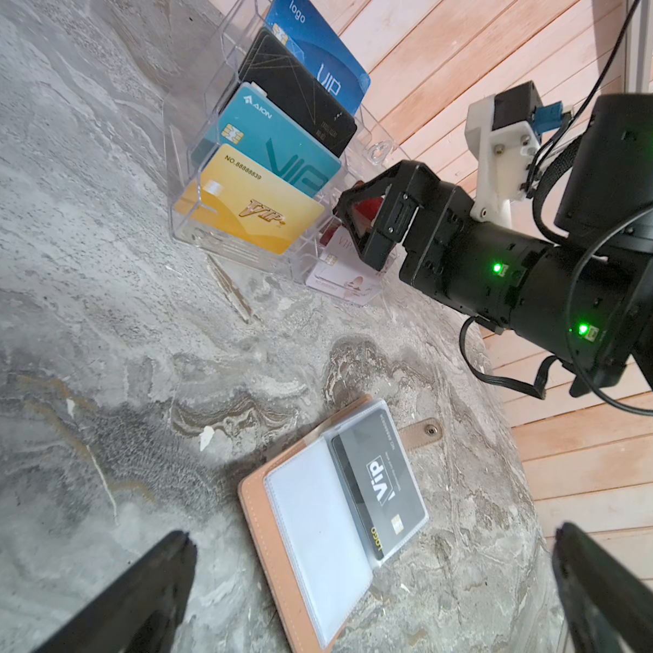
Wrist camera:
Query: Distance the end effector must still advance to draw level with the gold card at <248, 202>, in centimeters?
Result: 18.9
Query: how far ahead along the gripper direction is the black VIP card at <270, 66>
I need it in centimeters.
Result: 18.1
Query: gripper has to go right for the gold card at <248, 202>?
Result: no
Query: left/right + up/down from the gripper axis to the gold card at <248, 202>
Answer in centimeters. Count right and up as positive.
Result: -7.6, 5.4
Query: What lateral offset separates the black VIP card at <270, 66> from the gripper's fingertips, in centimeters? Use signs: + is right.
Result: -5.2
